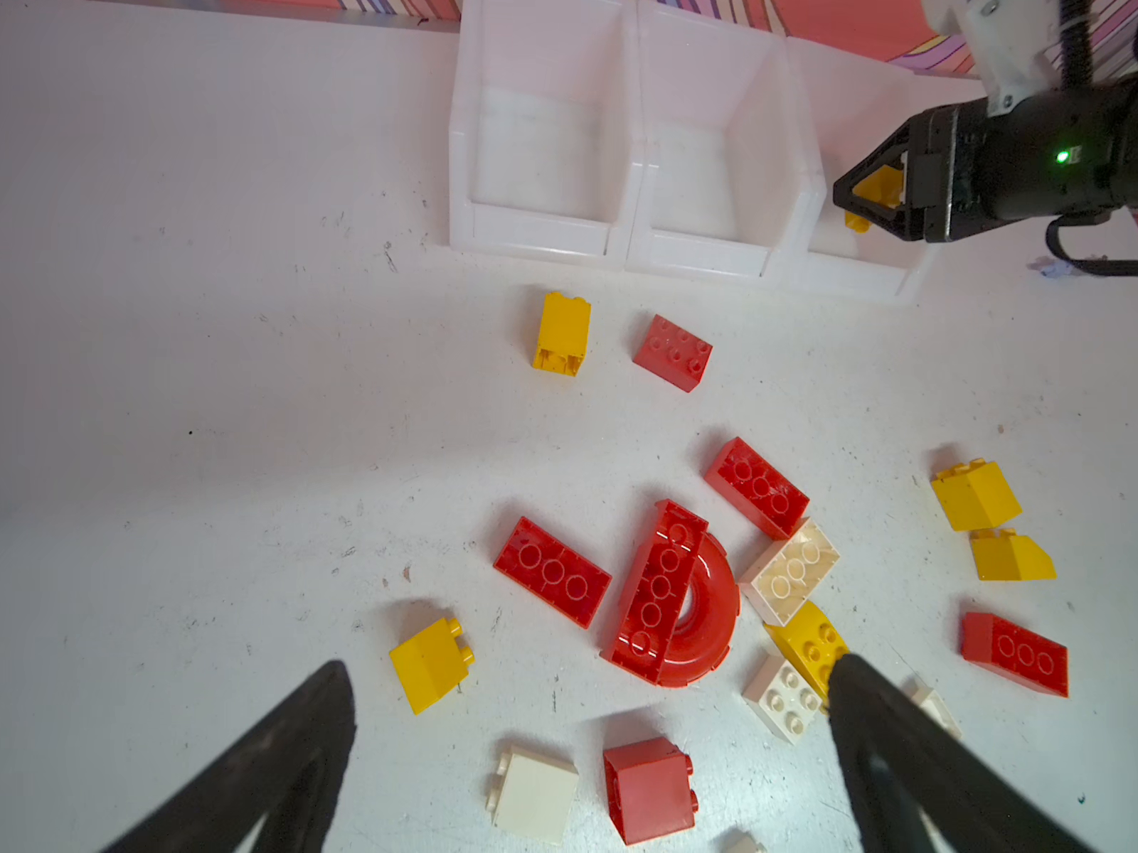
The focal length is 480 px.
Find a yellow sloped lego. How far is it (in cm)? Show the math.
Location: (811, 644)
Edge pixels: (794, 667), (838, 634)
Size in pixels = sqrt((838 - 794)^2 + (667 - 634)^2) = 55 px
Real size ≈ 3.4 cm
Depth = focal length * real size / size in pixels = 480 * 3.4 / 55 = 29.7 cm
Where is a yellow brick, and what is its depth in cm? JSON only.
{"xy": [972, 490], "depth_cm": 35.1}
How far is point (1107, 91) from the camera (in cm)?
22.8
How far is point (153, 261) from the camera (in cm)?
29.9
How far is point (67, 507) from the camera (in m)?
0.253
